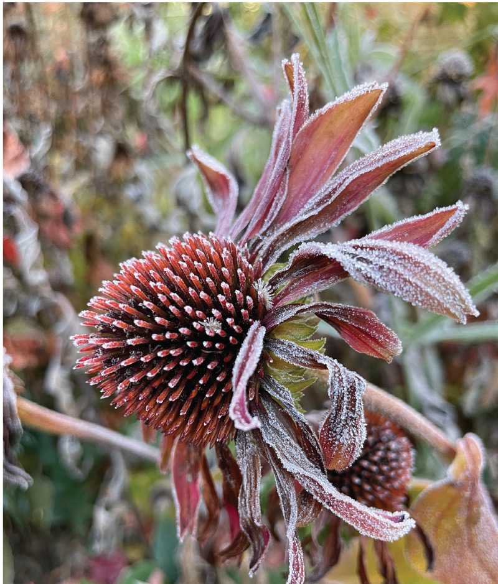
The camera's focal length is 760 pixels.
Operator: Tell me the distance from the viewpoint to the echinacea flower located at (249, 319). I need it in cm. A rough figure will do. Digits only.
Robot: 12
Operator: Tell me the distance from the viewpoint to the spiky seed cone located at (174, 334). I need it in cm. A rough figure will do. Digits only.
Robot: 12
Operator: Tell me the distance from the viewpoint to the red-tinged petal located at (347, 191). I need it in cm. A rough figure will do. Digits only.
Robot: 12
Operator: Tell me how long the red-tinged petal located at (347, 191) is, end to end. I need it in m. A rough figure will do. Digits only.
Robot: 0.03
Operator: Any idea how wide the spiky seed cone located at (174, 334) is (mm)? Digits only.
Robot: 32
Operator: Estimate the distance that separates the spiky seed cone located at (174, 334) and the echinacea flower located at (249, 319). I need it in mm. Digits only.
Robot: 13
